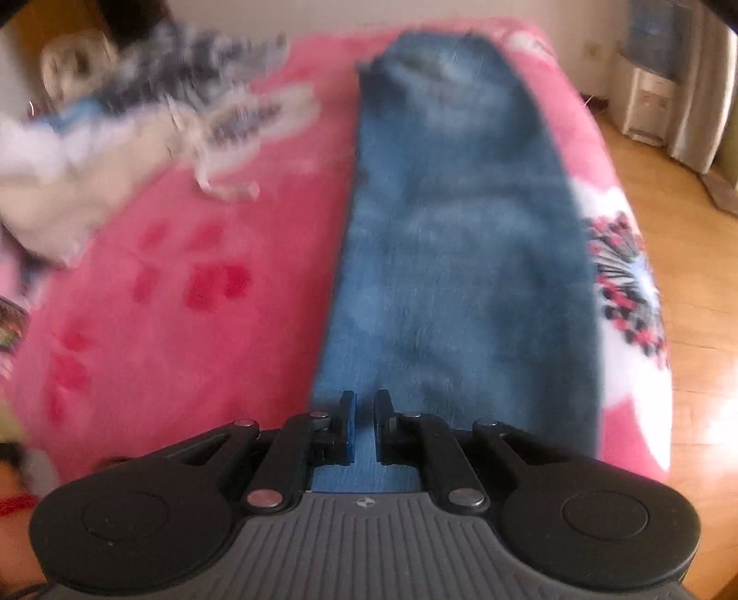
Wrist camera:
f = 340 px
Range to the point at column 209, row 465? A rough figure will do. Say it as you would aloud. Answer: Six centimetres.
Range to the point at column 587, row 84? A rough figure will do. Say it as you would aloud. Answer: One hundred seven centimetres.
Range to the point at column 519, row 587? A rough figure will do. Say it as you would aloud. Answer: Three centimetres.
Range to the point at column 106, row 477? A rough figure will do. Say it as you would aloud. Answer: Five centimetres.
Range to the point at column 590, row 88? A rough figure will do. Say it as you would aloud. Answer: One hundred eight centimetres.
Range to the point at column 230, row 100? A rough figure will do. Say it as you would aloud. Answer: Forty-seven centimetres.
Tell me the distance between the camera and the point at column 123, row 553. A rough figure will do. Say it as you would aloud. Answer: Three centimetres.
